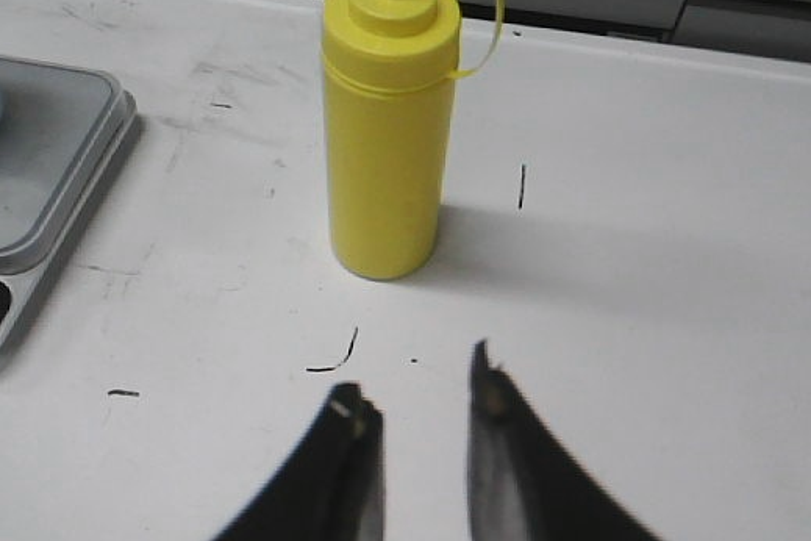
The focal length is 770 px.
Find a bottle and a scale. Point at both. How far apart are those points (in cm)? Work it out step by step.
Bottle: pixel (389, 16), depth ≈ 31.9 cm
Scale: pixel (3, 204), depth ≈ 41.3 cm
Gap in the image plane ≈ 22.1 cm
Depth gap = 41.3 - 31.9 = 9.4 cm
Distance = √(gap in the image plane² + depth gap²) = √(22.1² + 9.4²) = 24.0 cm
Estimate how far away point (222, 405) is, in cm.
39.0
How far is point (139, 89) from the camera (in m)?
0.526
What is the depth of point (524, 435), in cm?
9.2
